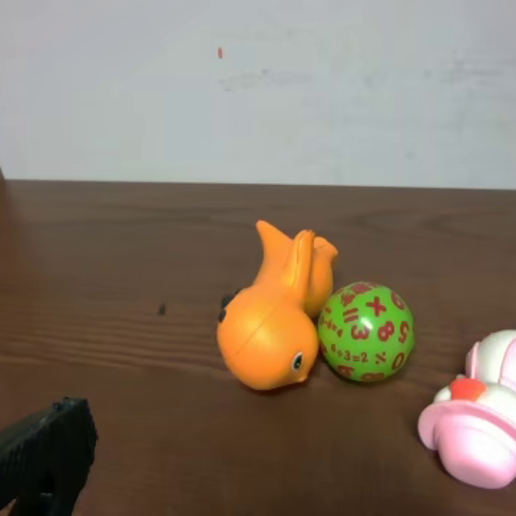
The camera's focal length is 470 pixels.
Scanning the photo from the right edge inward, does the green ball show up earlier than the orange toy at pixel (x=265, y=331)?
yes

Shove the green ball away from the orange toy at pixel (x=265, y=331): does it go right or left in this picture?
right

